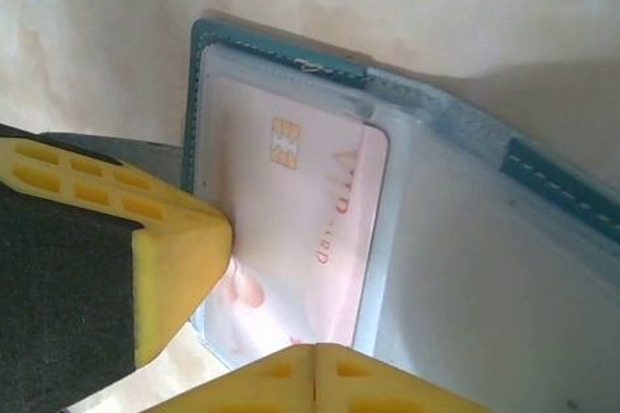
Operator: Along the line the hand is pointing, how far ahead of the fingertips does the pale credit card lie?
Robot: 0.043 meters forward.
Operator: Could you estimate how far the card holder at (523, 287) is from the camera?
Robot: Around 0.095 meters.
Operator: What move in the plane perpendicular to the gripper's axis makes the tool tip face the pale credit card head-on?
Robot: Slide 0.006 meters to the left and 0.020 meters up.
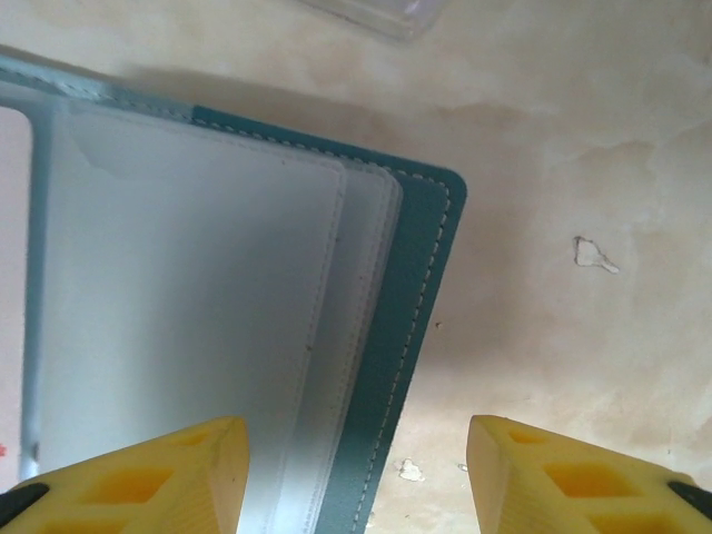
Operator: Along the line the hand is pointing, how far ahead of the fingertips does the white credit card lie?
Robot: 0.017 meters forward.
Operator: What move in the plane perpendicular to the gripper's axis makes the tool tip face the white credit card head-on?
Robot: Slide 0.065 meters to the left and 0.061 meters up.
